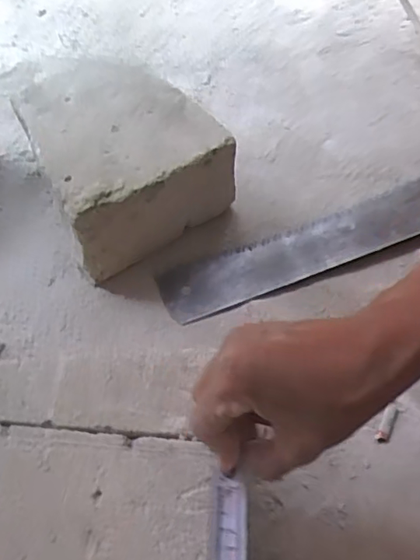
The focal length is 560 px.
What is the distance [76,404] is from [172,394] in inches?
2.57

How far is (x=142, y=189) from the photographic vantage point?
1.607 ft

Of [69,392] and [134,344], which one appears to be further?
[134,344]

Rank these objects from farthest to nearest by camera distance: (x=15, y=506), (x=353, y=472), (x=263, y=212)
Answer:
(x=263, y=212) → (x=353, y=472) → (x=15, y=506)

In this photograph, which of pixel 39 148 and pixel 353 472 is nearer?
pixel 353 472

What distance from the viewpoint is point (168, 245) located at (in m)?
0.573

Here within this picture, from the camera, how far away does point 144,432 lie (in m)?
0.371

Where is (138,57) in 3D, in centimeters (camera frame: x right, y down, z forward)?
(-9.5, -29.5, 75.0)

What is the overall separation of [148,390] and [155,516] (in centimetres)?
8.3

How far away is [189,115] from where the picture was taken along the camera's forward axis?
1.788ft

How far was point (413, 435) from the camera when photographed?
1.519 ft

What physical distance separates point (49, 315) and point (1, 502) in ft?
0.706

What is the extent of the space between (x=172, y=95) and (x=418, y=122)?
30.6cm

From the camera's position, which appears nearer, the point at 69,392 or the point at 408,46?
the point at 69,392

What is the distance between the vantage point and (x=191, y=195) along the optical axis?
0.539 meters

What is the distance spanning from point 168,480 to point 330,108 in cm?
50.4

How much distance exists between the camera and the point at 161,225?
545 millimetres

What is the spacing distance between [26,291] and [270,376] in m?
0.338

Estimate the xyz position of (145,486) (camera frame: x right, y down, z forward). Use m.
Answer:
(-0.041, 0.131, 0.352)

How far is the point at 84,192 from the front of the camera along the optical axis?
0.480 m

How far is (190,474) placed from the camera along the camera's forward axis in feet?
1.168

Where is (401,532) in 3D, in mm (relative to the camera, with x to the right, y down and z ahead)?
(148, 195, 424)

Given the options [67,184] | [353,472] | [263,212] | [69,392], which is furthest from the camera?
[263,212]
